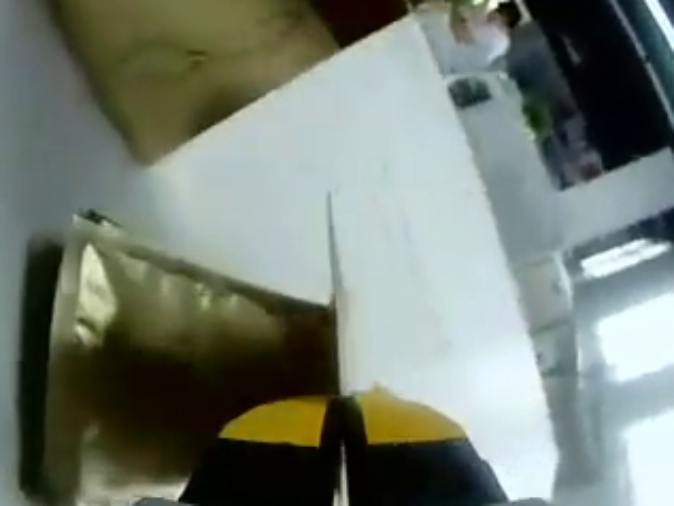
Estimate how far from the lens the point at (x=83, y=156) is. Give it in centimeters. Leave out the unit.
18.3
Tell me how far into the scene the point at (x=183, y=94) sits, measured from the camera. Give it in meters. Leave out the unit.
0.185
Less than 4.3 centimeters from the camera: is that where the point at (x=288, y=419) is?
no
